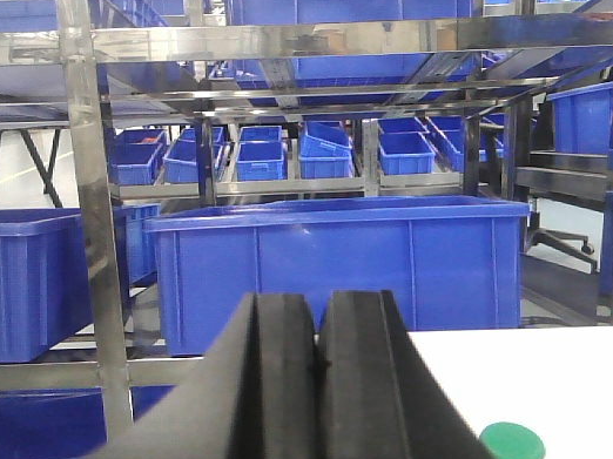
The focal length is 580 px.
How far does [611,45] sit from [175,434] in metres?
0.718

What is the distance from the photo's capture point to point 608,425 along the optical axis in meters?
0.485

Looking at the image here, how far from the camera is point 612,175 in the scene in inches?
27.36

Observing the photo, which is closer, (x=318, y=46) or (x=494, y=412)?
(x=494, y=412)

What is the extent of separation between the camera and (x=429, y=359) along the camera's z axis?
23.38 inches

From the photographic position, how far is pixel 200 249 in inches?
27.93

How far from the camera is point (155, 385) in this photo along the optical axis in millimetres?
744

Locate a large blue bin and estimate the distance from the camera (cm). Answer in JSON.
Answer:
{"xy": [336, 263], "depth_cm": 70.6}

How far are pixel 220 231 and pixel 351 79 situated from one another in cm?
46.6

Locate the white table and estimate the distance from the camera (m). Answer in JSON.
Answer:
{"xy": [612, 399], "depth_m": 0.521}

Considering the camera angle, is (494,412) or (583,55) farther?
(583,55)

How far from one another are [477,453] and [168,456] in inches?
1.45

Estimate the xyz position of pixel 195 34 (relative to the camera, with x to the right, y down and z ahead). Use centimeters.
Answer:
(-12.7, -22.4, 65.6)

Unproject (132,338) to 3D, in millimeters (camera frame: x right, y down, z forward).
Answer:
(-227, 142, 781)

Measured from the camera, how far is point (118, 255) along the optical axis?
0.709m

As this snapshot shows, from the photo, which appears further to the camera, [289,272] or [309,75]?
[309,75]

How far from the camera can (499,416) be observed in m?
0.505

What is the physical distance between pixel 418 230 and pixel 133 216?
72.2 centimetres

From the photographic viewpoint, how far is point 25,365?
744 mm

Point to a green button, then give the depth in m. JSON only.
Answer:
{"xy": [512, 449], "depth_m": 0.360}
